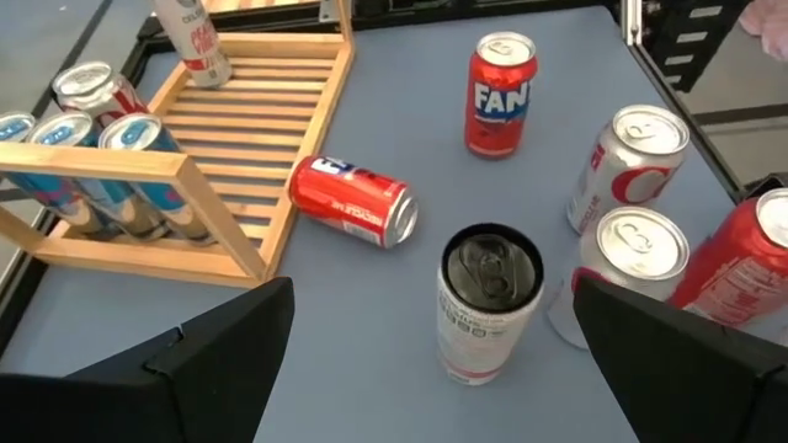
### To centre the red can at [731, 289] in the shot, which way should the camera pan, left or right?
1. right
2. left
1

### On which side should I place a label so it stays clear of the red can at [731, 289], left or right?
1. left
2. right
1

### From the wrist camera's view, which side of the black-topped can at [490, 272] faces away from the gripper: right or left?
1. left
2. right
2

